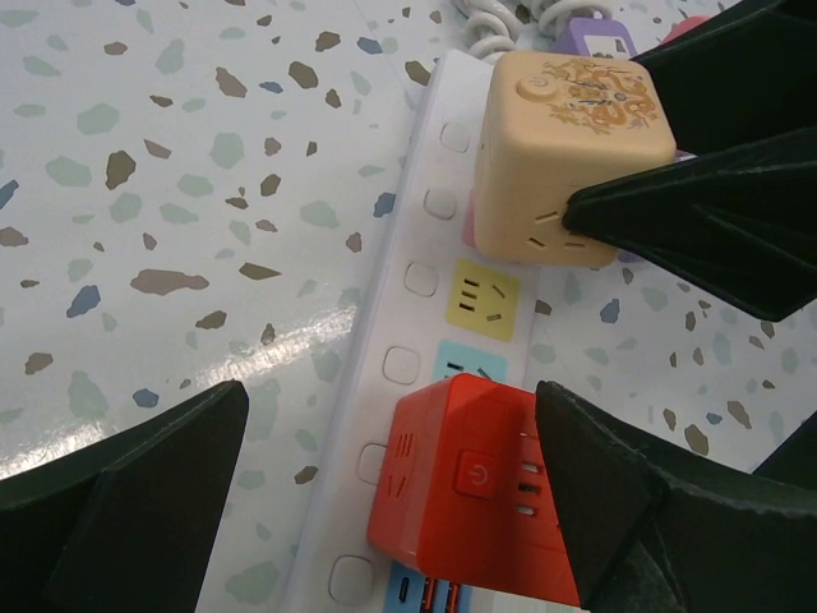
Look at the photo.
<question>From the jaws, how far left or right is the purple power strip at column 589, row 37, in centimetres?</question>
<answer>Right 12.0 cm.</answer>
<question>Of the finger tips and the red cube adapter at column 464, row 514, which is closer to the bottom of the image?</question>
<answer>The red cube adapter at column 464, row 514.</answer>
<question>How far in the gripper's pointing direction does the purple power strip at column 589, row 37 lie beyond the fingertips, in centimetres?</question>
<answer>About 25.7 cm.</answer>
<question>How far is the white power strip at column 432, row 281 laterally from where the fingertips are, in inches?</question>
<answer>Right 0.6 in.</answer>
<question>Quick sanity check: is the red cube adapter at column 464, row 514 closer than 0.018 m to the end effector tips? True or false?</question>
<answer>False.</answer>
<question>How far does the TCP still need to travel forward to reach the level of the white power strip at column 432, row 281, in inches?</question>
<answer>About 3.2 in.</answer>
